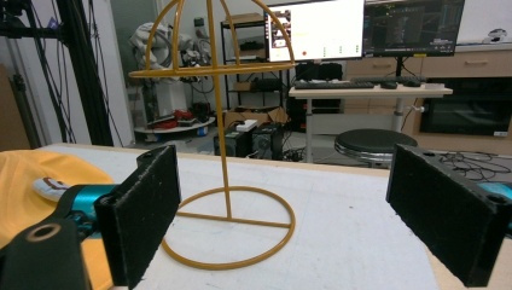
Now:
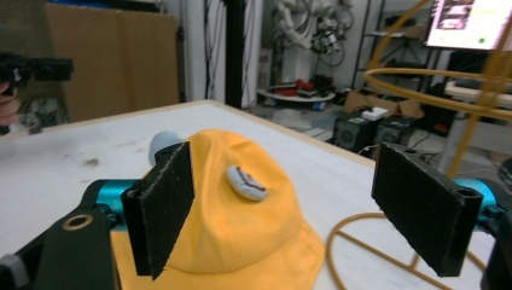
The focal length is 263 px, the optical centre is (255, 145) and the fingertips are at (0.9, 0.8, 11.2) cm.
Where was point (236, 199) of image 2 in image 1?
[45, 205]
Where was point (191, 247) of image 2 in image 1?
out of view
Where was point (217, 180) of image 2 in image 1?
[21, 193]
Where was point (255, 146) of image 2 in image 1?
[73, 159]
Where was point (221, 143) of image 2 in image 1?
[25, 161]
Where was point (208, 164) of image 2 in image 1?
[4, 180]
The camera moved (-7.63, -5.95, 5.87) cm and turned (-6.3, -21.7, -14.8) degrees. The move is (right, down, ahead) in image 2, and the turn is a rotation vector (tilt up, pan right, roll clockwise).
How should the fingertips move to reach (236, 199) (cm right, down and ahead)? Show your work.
Match in image 1: (45, 205)
Lens distortion: small
Corrected for the turn = (45, 205) rotated by (6.3, 21.7, 14.8) degrees = (172, 134)
Parallax in y = 134 - 199 = -65 px
Pixels from centre = 134 - 145 = -11 px
Depth = (focal length · move down - pixels from centre · move ahead) / parallax = (263 · (-5.95) - (-11) · 5.87) / (-65) = (-1564.85 - (-64.57)) / (-65) = -1500.28 / (-65) = 23.1 cm
Right of the camera = (x - centre x) · depth / focal length = (236 - 255) · 23.1 / 263 = -1.7 cm
Down from the camera = (y - centre y) · depth / focal length = (199 - 145) · 23.1 / 263 = 4.7 cm
Offset = (right, down, depth) - fingertips = (-1.7, 4.7, 23.1) - (0.9, 0.8, 11.2) = (-2.6, 3.9, 11.9) cm
Would closing now pinch that exact spot? no
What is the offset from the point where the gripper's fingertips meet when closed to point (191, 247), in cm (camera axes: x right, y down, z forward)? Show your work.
Match in image 1: out of view, so can't triangulate
Depth by eye ≈ 20.5 cm
Right of the camera = (x - centre x) · depth / focal length = (191 - 255) · 20.5 / 263 = -5.0 cm
Down from the camera = (y - centre y) · depth / focal length = (247 - 145) · 20.5 / 263 = 8.0 cm
Offset = (right, down, depth) - fingertips = (-5.0, 8.0, 20.5) - (0.9, 0.8, 11.2) = (-5.9, 7.2, 9.3) cm
Would closing now pinch that exact spot? no
